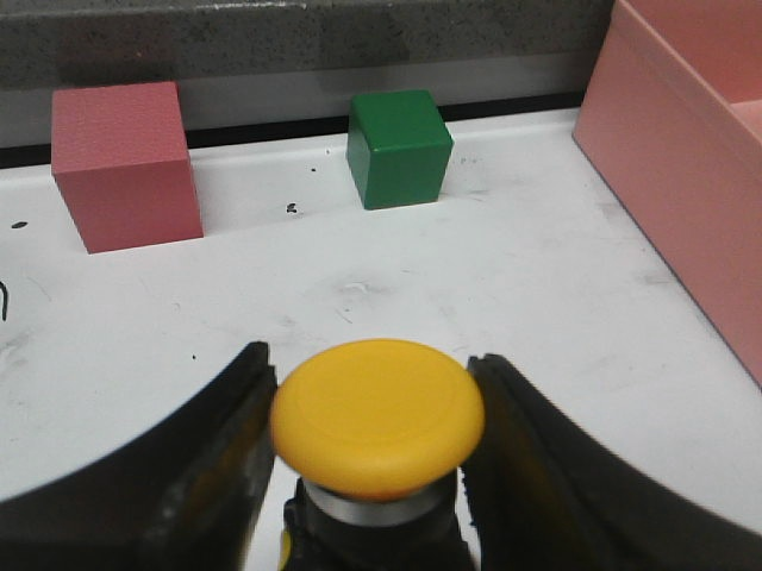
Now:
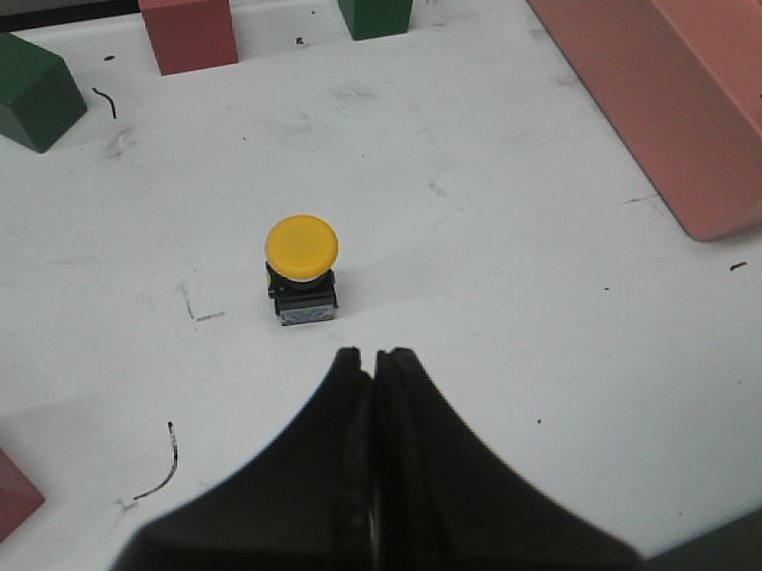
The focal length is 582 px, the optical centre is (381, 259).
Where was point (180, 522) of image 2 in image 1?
on the gripper
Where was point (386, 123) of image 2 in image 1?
[406, 334]
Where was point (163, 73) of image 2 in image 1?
[91, 250]
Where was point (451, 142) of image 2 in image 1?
hidden
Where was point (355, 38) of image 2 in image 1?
[367, 207]
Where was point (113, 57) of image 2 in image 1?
[26, 224]
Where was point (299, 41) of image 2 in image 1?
[291, 208]
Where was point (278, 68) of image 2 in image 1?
[257, 246]
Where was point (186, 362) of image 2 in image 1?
out of view
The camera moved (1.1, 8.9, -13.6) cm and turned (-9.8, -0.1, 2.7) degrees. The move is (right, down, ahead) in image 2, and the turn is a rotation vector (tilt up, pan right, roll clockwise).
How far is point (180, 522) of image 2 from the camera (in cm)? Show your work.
In image 1: it moves with the camera, so can't triangulate
Depth by eye ≈ 6.0 cm
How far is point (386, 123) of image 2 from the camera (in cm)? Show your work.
In image 1: (406, 334)
Lens distortion: small
With the camera's turn undone = (406, 334) rotated by (9.8, 0.1, -2.7) degrees = (408, 233)
Disparity in y = 233 - 123 = 110 px
Pixels from centre = 233 - 259 = -26 px
Depth = (focal length · move down - pixels from centre · move ahead) / disparity = (582 · 8.9 - (-26) · (-13.6)) / 110 = (5179.8 - 353.6) / 110 = 4826.2 / 110 = 43.9 cm
